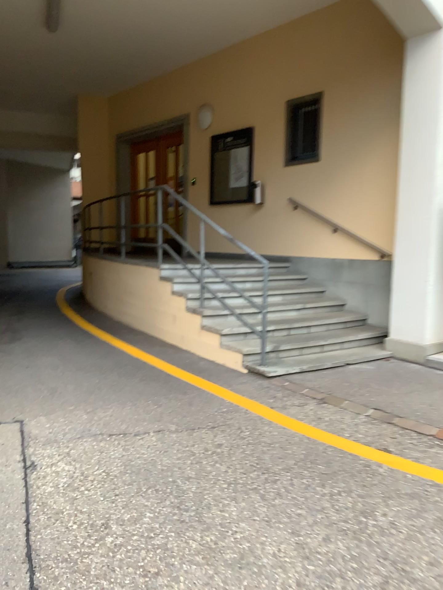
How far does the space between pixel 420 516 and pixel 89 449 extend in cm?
183

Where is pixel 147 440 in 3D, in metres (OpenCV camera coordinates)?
(-0.46, 0.96, 3.08)

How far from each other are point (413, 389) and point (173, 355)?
2249mm

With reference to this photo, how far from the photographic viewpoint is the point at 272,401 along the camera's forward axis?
386cm

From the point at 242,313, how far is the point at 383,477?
2336 millimetres

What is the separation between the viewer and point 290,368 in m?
4.51

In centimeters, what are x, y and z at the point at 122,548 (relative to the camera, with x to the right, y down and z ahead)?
(-42, 111, 209)

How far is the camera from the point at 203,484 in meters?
2.61

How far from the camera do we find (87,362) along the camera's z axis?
15.1 ft

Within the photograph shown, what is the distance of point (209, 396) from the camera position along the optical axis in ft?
12.8

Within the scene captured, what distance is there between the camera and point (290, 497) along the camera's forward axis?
8.25ft

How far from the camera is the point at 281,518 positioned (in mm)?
2336

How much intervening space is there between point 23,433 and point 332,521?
1917 millimetres

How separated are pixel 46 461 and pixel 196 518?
979 mm

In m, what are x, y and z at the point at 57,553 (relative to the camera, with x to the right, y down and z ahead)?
(-0.68, 1.11, 2.05)

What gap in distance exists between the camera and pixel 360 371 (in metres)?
4.60

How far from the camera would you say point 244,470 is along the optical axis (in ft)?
9.12
